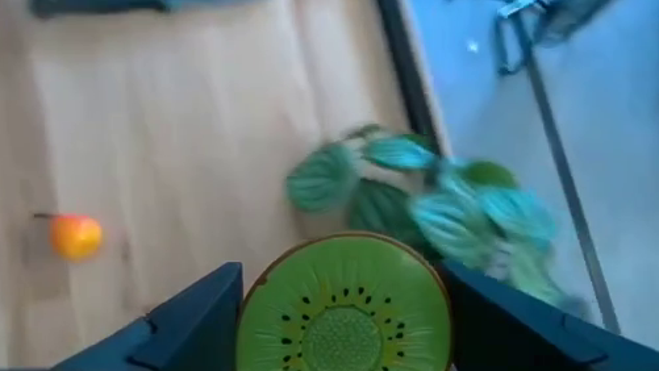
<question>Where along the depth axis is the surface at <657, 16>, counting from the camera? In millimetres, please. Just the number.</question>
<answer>2252</answer>
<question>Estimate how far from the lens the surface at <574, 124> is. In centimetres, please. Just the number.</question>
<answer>185.4</answer>
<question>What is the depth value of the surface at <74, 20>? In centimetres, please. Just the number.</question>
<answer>33.1</answer>
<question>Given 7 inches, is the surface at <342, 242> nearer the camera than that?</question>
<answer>Yes.</answer>
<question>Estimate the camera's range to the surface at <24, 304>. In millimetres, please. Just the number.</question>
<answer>275</answer>
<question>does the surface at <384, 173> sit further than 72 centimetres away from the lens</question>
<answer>No.</answer>
